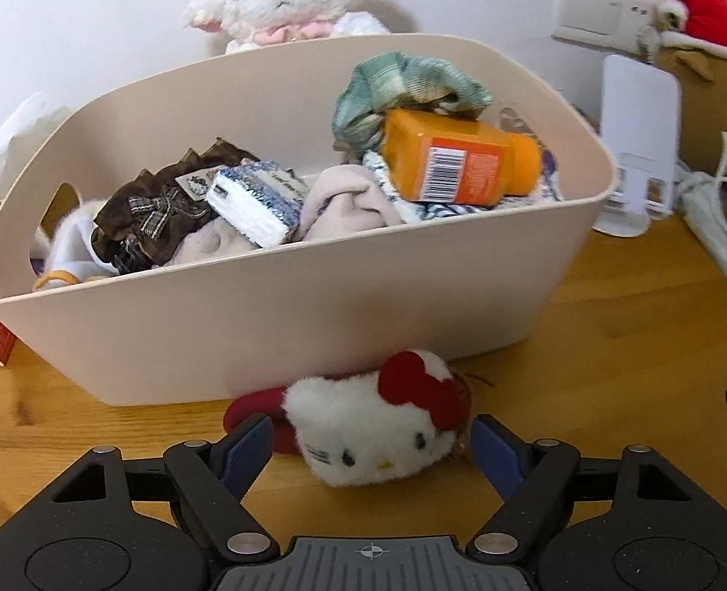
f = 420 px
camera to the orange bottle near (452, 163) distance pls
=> 189 millimeters
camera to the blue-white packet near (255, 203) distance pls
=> 188 millimeters
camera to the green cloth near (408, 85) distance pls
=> 197 millimeters
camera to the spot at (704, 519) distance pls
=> 50 millimeters
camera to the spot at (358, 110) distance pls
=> 214 millimeters
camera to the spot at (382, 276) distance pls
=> 147 millimeters
